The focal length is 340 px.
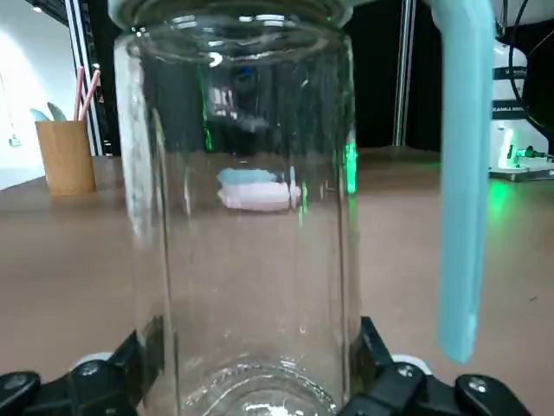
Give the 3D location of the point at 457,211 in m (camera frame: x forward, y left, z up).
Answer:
(0.094, -0.050, 0.000)

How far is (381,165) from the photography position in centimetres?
87.8

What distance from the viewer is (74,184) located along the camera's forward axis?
598 mm

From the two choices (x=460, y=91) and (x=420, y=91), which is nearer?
(x=460, y=91)

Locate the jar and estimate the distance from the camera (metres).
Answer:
(241,217), 0.104 metres

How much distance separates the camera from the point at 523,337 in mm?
200

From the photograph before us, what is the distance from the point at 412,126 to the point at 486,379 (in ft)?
4.336

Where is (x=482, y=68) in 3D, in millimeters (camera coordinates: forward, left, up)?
(86, -53, 37)

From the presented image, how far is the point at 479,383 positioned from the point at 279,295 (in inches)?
2.46

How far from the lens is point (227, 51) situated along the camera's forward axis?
0.296 ft

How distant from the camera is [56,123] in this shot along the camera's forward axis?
0.559 metres

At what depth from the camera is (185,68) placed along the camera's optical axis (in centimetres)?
9.1

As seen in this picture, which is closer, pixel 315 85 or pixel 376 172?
pixel 315 85

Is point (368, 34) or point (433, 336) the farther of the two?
point (368, 34)

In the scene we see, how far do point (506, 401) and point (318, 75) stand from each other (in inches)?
3.91

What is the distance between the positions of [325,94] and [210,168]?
0.041 meters

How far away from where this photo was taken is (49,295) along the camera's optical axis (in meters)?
0.263

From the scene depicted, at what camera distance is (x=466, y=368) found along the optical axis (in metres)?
0.176
